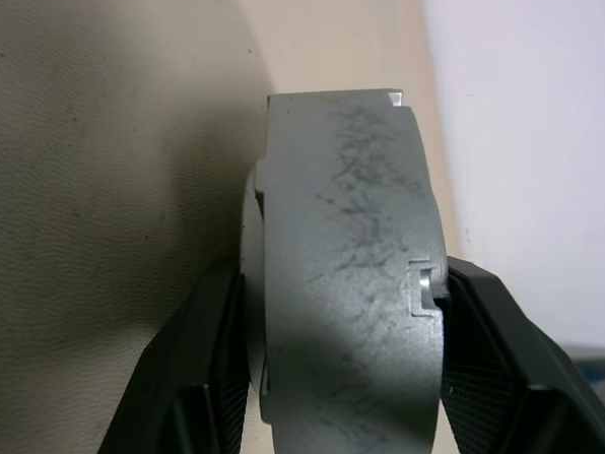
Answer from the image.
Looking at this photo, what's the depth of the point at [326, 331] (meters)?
~0.067 m
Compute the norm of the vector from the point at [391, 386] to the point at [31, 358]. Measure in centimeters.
~6.3 cm
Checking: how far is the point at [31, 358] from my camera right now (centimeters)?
~6.9 cm
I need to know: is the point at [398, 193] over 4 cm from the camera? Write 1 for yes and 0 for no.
1
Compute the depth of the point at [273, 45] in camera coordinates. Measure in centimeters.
~14.6 cm
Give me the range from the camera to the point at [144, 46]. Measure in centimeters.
~9.7 cm
